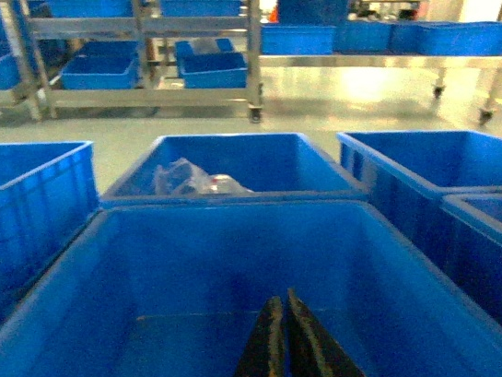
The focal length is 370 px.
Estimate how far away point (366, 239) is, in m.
0.418
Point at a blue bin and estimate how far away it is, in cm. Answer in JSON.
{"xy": [309, 172], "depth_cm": 76.0}
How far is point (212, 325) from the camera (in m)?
0.478
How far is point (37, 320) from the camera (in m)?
0.258
